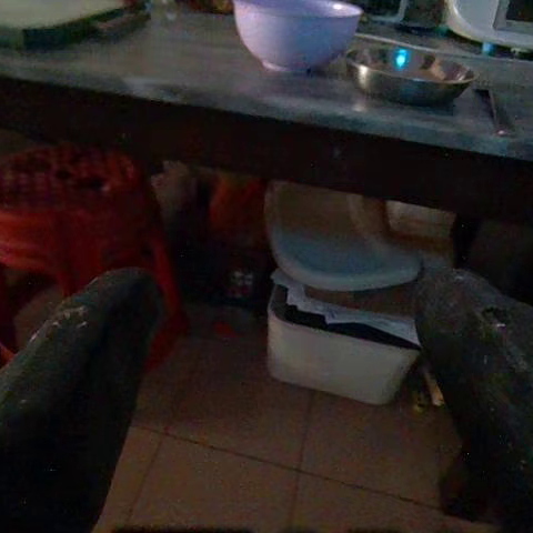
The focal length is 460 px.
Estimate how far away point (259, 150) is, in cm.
44.4
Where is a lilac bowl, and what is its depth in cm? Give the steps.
Position in the image: (295, 36)
Endpoints: (240, 36), (352, 36)
Size in the image = 352 - 240 = 112 px
Real size: about 11.4 cm
Depth = focal length * real size / size in the image = 460 * 11.4 / 112 = 46.8 cm
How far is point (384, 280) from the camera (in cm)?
85.3
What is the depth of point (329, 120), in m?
0.407
